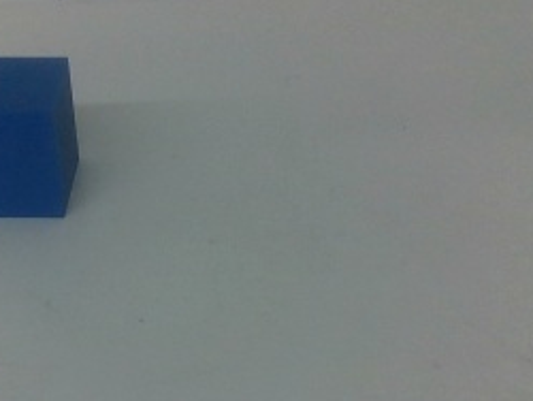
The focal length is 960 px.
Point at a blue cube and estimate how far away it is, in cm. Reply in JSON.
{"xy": [3, 137], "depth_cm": 37.0}
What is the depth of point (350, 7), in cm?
57.4
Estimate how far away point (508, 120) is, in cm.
45.5
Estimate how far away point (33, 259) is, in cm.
37.8
